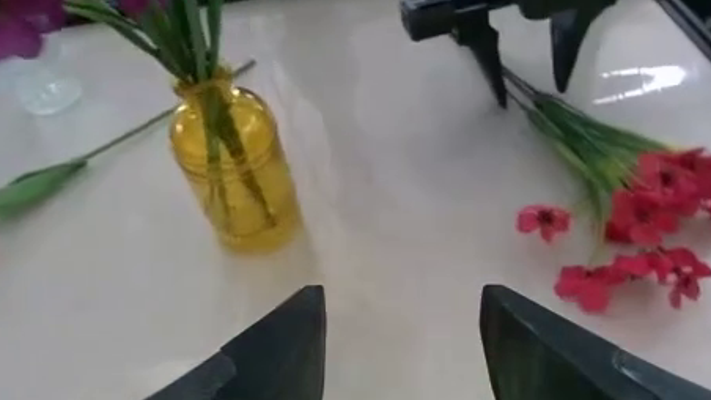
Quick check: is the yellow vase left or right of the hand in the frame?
Left

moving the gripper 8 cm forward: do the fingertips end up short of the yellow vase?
Yes

